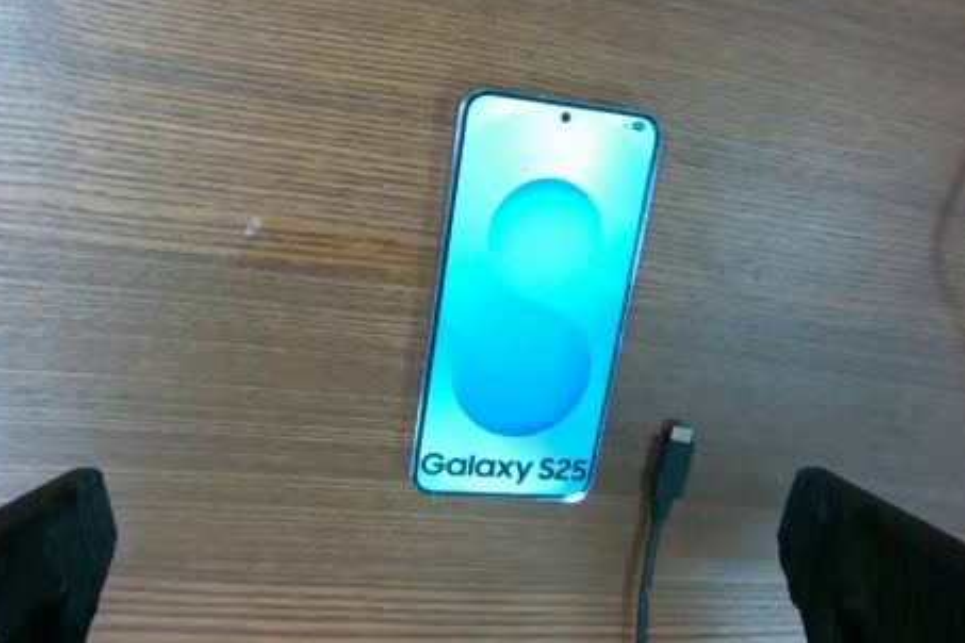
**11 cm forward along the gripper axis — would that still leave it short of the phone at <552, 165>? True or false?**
true

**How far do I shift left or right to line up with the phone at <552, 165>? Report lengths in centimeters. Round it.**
right by 3 cm

